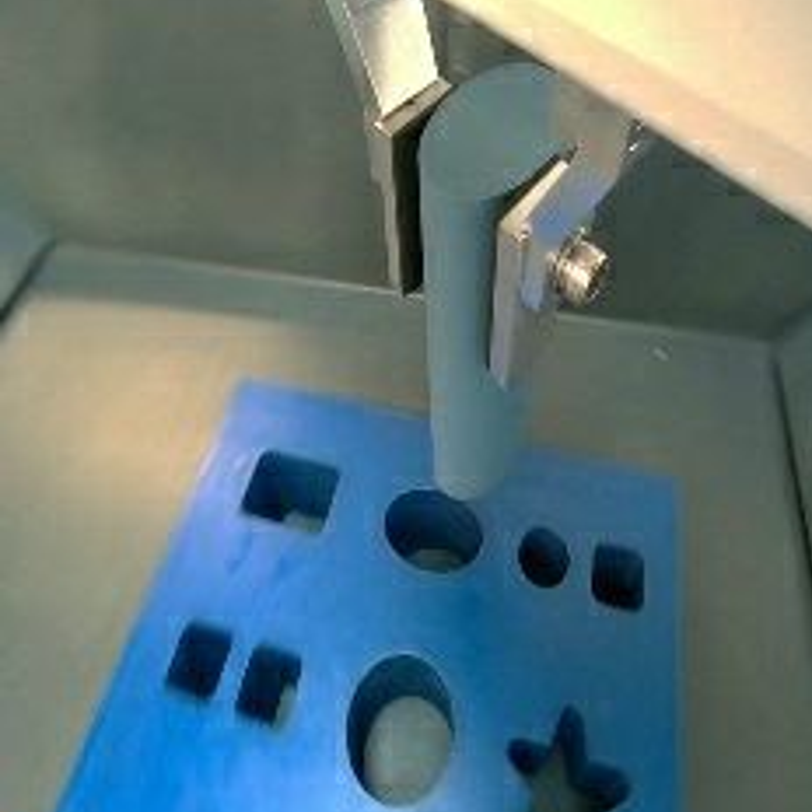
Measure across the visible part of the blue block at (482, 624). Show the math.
Actual size ~ 23.4 cm
Edges: (138, 624), (677, 624)
Size in pixels = 677 - 138 = 539 px
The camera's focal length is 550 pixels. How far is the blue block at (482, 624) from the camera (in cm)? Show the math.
Distance from the camera = focal length * actual size / size in pixels = 550 * 23.4 / 539 = 23.9 cm
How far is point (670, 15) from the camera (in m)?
0.07
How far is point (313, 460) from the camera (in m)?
0.27
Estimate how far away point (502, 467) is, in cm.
18.5
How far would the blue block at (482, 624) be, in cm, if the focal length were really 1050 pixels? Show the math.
Distance from the camera = focal length * actual size / size in pixels = 1050 * 23.4 / 539 = 45.6 cm
